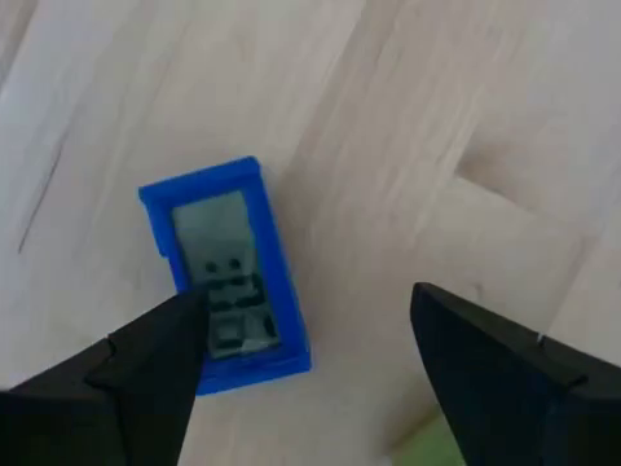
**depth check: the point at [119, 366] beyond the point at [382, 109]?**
No

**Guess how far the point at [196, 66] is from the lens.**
Roughly 12.9 centimeters

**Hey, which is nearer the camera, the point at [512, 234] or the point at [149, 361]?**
The point at [149, 361]

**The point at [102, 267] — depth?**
Roughly 13.1 centimeters

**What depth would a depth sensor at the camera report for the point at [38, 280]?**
Roughly 13.1 centimeters

